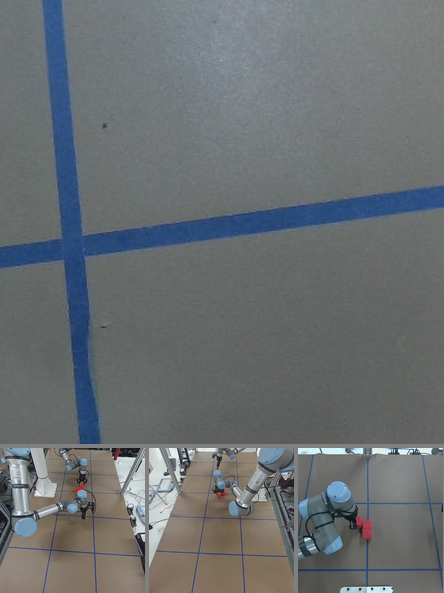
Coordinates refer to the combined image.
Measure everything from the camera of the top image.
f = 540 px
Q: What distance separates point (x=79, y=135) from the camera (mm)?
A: 261
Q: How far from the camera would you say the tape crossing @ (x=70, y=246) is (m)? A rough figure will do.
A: 0.25
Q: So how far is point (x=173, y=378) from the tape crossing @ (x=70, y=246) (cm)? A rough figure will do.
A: 8
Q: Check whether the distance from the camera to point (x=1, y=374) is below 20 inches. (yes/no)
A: Yes.
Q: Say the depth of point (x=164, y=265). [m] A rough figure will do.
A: 0.25
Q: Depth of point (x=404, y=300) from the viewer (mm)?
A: 249
